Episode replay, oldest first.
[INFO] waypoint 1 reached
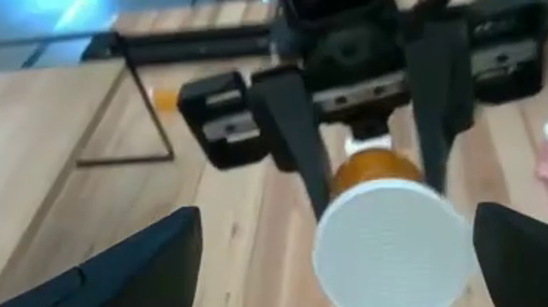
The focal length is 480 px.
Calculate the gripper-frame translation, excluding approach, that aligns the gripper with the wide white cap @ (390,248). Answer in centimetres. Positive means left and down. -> -1.8, +2.0
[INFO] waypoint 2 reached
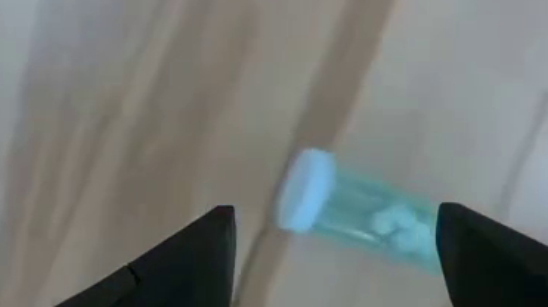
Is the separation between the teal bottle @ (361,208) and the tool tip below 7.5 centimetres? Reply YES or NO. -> YES
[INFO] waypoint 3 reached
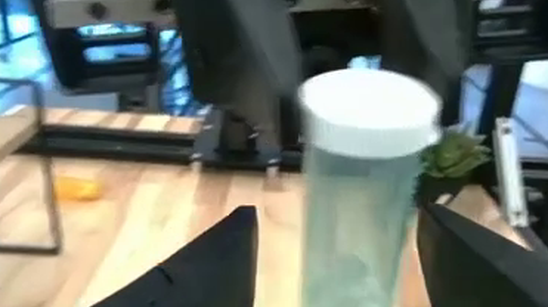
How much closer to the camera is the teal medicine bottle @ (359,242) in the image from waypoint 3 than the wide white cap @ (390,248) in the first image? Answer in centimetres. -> 4.6
